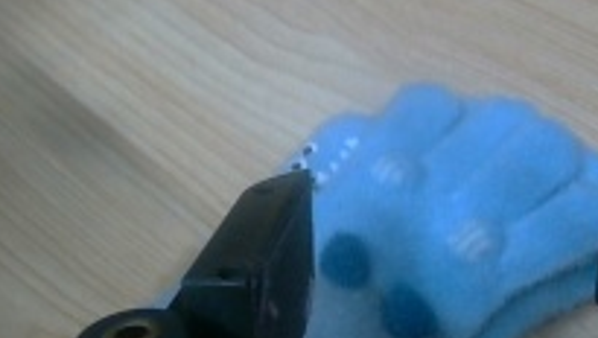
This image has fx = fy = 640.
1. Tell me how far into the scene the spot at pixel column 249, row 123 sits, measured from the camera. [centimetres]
Around 21.3 cm.
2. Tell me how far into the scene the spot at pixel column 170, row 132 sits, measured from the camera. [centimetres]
I'd say 21.8 cm.
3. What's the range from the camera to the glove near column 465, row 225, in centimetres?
15.8 cm.
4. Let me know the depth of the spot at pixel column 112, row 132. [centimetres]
About 22.3 cm from the camera.
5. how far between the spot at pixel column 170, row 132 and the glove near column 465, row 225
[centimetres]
Roughly 10.6 cm.
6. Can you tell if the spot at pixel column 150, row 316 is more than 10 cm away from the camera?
No.
